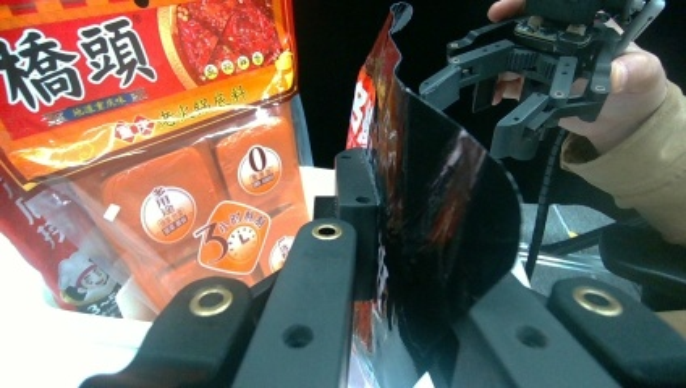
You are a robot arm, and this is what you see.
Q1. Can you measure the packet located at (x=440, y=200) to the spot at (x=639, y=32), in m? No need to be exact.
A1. Roughly 0.26m in a straight line.

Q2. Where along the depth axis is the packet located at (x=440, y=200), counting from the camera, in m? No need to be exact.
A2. I'd estimate 0.06m.

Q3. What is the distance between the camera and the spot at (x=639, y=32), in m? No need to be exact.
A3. Approximately 0.22m.

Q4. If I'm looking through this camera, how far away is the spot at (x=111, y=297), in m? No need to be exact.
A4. Roughly 0.25m from the viewpoint.

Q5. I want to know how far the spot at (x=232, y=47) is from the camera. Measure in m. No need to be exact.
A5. That's 0.22m.

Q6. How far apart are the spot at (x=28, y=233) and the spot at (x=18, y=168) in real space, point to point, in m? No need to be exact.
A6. They're about 0.05m apart.

